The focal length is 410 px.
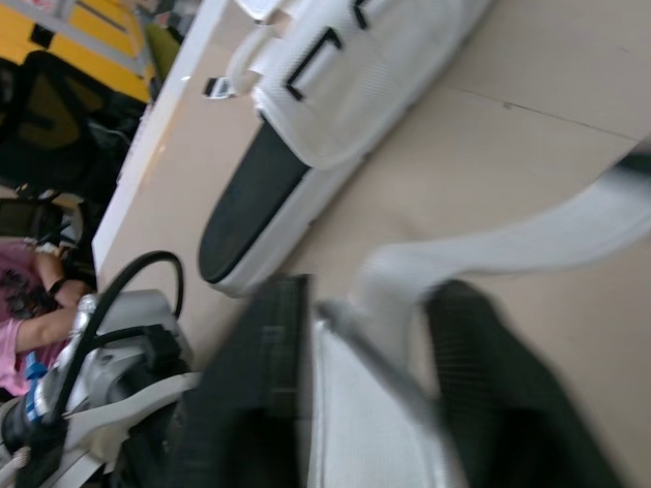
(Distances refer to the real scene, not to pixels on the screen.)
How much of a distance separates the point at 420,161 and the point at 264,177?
0.098m

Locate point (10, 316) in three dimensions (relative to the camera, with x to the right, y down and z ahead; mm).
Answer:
(-863, 200, 1090)

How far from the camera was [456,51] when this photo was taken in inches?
7.71

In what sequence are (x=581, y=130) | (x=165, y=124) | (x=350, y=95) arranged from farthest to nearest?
(x=165, y=124), (x=350, y=95), (x=581, y=130)

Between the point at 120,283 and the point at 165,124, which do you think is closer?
the point at 120,283

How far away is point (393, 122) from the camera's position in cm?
21.0

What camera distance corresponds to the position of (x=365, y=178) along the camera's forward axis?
0.224m

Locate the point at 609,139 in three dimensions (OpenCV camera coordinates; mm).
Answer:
(99, -36, 138)

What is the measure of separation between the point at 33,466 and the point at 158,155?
482mm

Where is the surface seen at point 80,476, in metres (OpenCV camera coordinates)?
(-0.100, 0.095, 0.163)

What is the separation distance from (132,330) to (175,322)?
2.9 centimetres

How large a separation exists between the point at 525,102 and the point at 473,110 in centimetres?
2.4

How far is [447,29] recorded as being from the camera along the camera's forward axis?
185mm

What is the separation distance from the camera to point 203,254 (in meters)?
0.274

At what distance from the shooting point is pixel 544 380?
0.065 m

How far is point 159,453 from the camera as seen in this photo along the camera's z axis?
17.8 cm

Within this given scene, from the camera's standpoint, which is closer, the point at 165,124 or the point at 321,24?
the point at 321,24

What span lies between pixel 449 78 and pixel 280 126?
9.1 centimetres

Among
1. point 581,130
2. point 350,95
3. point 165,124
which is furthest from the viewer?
point 165,124

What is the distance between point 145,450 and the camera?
17.8 cm

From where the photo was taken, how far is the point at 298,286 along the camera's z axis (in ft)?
0.264

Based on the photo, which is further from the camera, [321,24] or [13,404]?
[13,404]

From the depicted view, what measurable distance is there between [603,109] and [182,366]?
0.754ft
